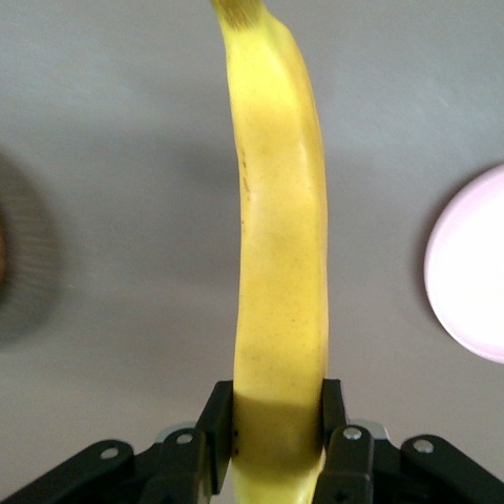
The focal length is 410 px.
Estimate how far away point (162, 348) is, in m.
0.46
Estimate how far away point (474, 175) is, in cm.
38.2
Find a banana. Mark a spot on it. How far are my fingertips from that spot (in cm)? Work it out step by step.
Where the fingertips would meet: pixel (278, 401), depth ≈ 16.4 cm
Banana: pixel (282, 314), depth ≈ 13.5 cm
Ahead = object depth - fingertip depth = 13.5 - 16.4 = -2.9 cm
Right of the fingertips ≈ 0.4 cm
Down from the fingertips ≈ -4.0 cm
Total distance = sqrt(ahead^2 + right^2 + down^2) = sqrt((-2.9)^2 + 0.4^2 + (-4.0)^2) = 5.0 cm
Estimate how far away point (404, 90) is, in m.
0.37
